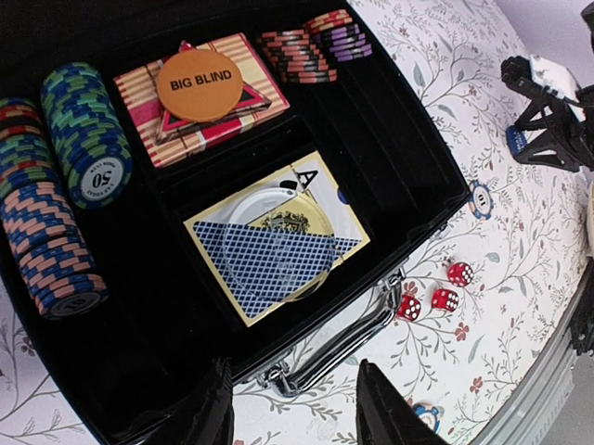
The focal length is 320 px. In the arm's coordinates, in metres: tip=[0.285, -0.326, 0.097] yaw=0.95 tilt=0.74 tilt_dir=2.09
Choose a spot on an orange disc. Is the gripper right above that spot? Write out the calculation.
Orange disc: at (199, 82)
Spot straight below the gripper: (254, 345)
Gap right in the image ≈ -0.037 m
Gap up in the image ≈ 0.136 m
Image right, in the arm's axes = (cos(yaw), sin(yaw)) = (cos(0.95), sin(0.95)) = (0.582, 0.813)
Image up, in the arm's axes = (-sin(yaw), cos(yaw)) = (-0.813, 0.582)
Move = gap right · image right + gap up · image up = -0.037 · (0.582, 0.813) + 0.136 · (-0.813, 0.582) = (-0.132, 0.049) m
Target = tip + move = (0.285, -0.326) + (-0.132, 0.049) = (0.153, -0.277) m
Length of the move = √((-0.132)² + 0.049²) = 0.141 m
Lined up (within 0.02 m)? 0.141 ≥ 0.02, so no
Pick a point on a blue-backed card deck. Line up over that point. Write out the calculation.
Blue-backed card deck: at (308, 176)
Spot straight below the gripper: (254, 345)
Gap right in the image ≈ 0.032 m
Gap up in the image ≈ 0.093 m
Image right, in the arm's axes = (cos(yaw), sin(yaw)) = (cos(0.95), sin(0.95)) = (0.582, 0.813)
Image up, in the arm's axes = (-sin(yaw), cos(yaw)) = (-0.813, 0.582)
Move = gap right · image right + gap up · image up = 0.032 · (0.582, 0.813) + 0.093 · (-0.813, 0.582) = (-0.057, 0.080) m
Target = tip + move = (0.285, -0.326) + (-0.057, 0.080) = (0.228, -0.246) m
Length of the move = √((-0.057)² + 0.080²) = 0.098 m
Lined up already (within 0.02 m)? 0.098 ≥ 0.02, so no
